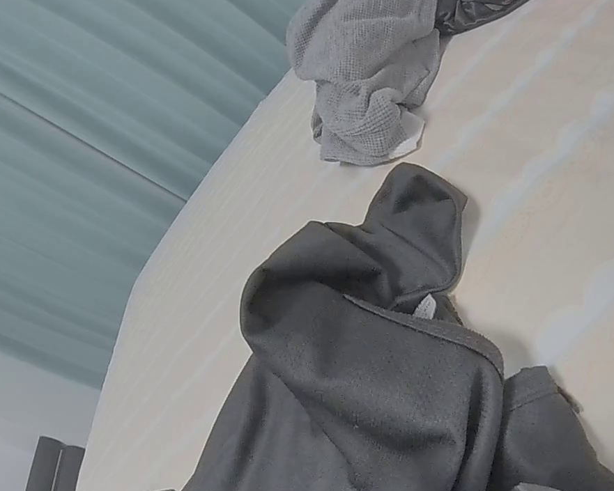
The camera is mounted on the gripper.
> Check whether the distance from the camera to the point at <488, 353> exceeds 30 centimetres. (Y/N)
N
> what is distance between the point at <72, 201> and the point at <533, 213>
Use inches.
72.9 inches or so.
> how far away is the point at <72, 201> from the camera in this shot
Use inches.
It's roughly 61.3 inches from the lens.
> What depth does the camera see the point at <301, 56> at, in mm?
The camera is 367 millimetres from the point at <301, 56>.
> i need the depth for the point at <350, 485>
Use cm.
15.5 centimetres.
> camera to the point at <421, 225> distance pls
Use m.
That's 0.208 metres.
